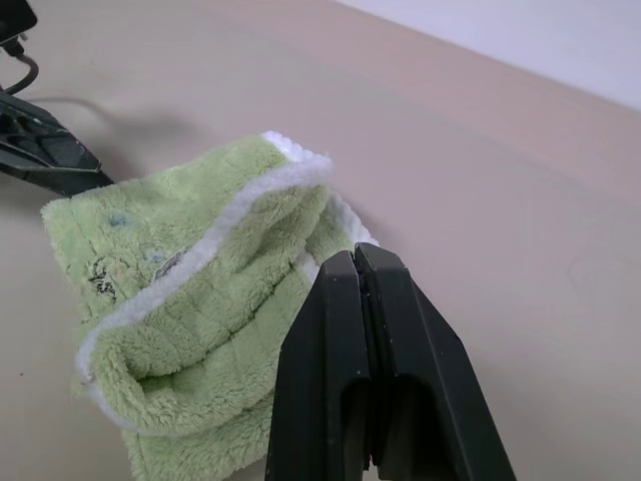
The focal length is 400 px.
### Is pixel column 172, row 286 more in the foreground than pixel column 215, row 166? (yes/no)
yes

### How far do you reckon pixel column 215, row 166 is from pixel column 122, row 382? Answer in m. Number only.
0.120

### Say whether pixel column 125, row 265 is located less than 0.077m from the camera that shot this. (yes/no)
no

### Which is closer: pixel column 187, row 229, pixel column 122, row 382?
pixel column 122, row 382

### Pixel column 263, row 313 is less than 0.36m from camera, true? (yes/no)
yes

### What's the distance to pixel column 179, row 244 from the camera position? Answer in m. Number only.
0.176

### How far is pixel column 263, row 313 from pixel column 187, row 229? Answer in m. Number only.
0.061

